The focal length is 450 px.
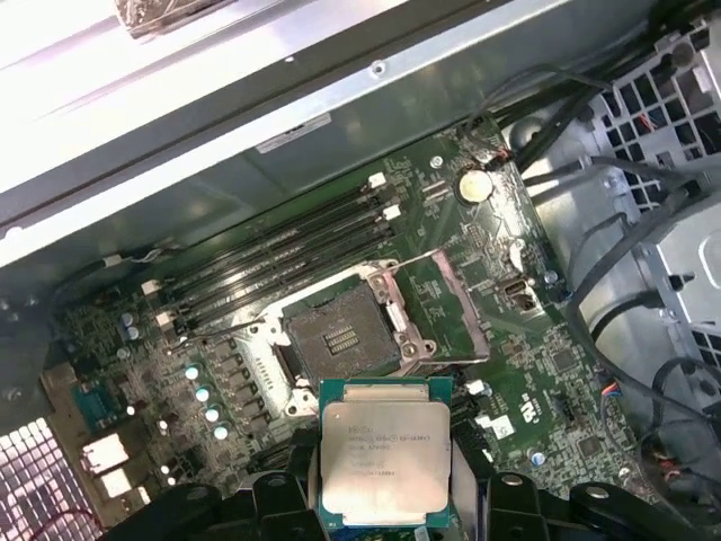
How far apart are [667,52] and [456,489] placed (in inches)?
8.82

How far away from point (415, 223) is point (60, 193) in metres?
0.193

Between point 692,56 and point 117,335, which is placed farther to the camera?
point 117,335

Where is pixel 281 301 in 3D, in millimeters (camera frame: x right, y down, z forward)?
(-49, 16, 278)

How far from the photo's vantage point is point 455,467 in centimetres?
13.6

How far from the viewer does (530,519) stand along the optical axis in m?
0.090

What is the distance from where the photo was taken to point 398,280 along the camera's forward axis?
27.9 centimetres

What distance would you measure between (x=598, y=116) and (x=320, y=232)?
0.628ft

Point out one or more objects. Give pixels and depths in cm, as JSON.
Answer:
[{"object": "cpu", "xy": [384, 451], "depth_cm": 14.3}]

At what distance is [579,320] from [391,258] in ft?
0.401

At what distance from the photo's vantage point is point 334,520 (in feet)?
0.475

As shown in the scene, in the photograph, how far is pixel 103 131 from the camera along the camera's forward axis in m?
0.292

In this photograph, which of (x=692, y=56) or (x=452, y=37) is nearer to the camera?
(x=452, y=37)

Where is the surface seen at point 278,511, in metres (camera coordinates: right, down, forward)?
(-0.017, 0.050, 0.095)

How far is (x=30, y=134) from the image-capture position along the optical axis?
291mm

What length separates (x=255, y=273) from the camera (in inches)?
10.86

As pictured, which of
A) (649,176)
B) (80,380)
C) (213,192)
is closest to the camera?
(213,192)

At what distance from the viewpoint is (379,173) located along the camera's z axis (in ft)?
0.904
